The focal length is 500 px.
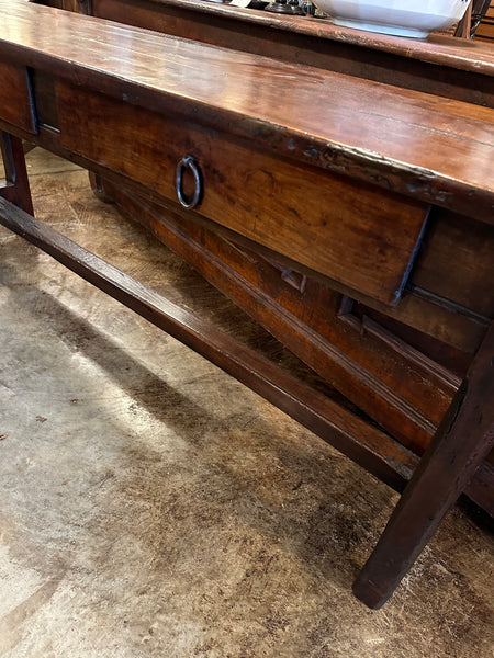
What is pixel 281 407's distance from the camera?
1104 millimetres

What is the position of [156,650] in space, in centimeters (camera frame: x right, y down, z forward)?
(-16, 57, 89)

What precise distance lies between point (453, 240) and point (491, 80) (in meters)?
0.62

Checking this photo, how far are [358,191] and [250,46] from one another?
3.42 feet

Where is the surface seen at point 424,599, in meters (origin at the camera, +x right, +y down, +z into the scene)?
(0.36, 0.55, 1.03)

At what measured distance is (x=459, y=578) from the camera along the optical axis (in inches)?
42.2

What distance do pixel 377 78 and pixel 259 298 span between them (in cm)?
75

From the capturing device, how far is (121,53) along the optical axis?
994 millimetres

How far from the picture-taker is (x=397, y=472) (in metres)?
0.95

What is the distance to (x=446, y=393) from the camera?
1.14m

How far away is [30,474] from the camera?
1181 millimetres

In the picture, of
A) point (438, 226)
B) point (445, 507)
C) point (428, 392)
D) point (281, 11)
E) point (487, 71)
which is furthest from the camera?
point (281, 11)

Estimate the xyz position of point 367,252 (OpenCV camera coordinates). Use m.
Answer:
(0.15, -0.10, 0.63)

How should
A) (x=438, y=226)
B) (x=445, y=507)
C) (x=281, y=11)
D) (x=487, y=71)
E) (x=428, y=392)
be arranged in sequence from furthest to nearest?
(x=281, y=11) → (x=428, y=392) → (x=487, y=71) → (x=445, y=507) → (x=438, y=226)

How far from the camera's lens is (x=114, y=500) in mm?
1136

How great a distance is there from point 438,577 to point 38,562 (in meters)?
0.83

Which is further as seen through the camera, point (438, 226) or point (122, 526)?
point (122, 526)

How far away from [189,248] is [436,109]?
4.16 feet

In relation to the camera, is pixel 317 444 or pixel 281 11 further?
pixel 281 11

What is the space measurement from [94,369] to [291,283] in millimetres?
647

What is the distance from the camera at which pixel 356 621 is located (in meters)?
0.97

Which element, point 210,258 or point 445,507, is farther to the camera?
point 210,258

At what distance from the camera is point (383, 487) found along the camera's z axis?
1.26 metres
